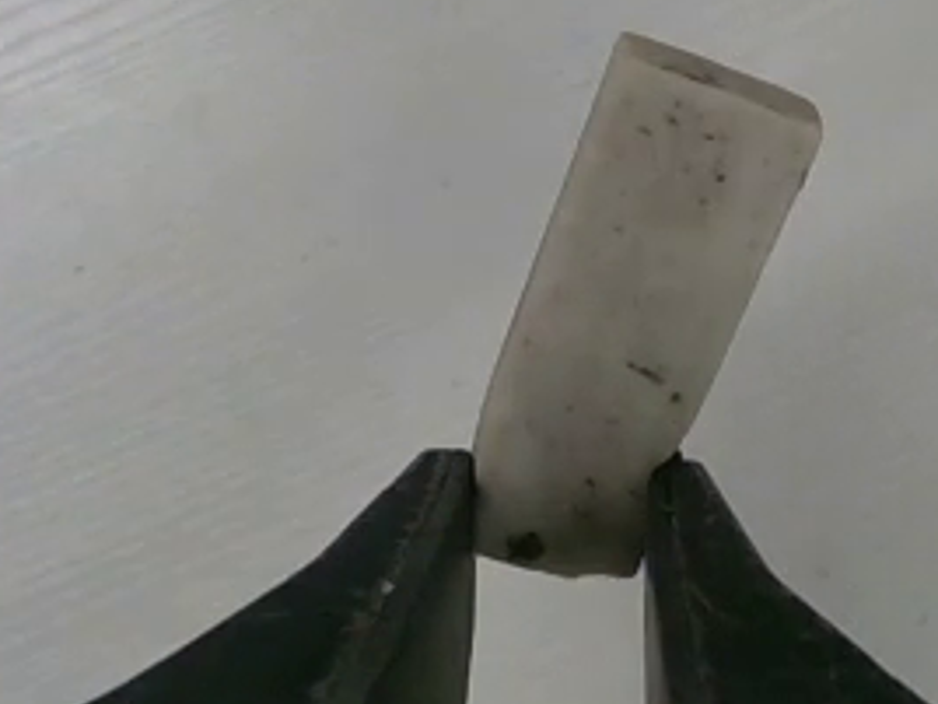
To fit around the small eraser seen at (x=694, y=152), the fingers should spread 2.0 centimeters.
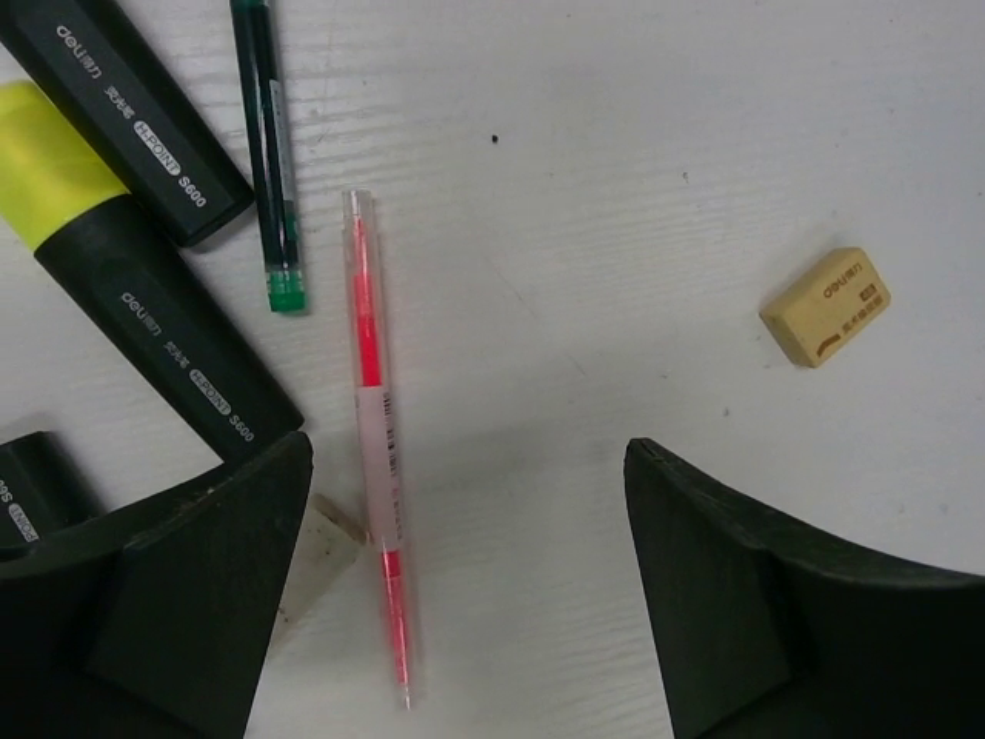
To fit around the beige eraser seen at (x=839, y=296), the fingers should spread 2.4 centimeters.
